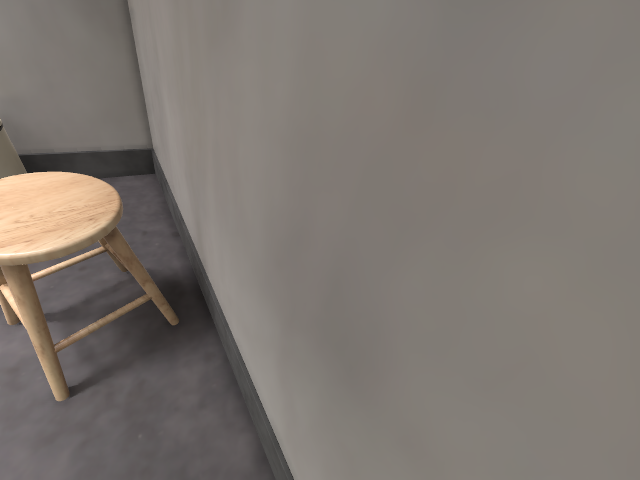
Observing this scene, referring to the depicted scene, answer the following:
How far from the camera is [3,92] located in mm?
1037

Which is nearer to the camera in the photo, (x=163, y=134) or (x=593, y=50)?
(x=593, y=50)

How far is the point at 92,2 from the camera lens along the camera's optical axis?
1.008 m

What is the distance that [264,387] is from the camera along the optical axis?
638mm

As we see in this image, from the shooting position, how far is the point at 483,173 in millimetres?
150

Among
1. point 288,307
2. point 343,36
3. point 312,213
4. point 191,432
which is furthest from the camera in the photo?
point 191,432

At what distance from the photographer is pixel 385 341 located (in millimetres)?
248

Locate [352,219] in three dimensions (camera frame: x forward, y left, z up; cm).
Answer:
(24.8, -2.9, 1.8)

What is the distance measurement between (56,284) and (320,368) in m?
1.053

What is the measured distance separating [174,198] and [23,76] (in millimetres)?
661

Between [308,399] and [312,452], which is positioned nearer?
[308,399]

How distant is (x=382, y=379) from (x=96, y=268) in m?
1.151

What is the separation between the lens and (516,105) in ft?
0.431

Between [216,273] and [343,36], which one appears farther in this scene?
[216,273]

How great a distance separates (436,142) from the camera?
0.168 m

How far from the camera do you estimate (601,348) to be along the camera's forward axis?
125 millimetres

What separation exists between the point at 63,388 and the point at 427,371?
92.2cm

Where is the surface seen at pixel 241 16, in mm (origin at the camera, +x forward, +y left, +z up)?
(336, 94, 267)

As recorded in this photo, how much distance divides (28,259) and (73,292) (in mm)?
527

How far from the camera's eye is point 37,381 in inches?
29.12

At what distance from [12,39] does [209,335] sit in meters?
1.222

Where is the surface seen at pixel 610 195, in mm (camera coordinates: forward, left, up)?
(112, -116, 18)

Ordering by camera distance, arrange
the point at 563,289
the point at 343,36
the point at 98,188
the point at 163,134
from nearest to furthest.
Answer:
1. the point at 563,289
2. the point at 343,36
3. the point at 98,188
4. the point at 163,134
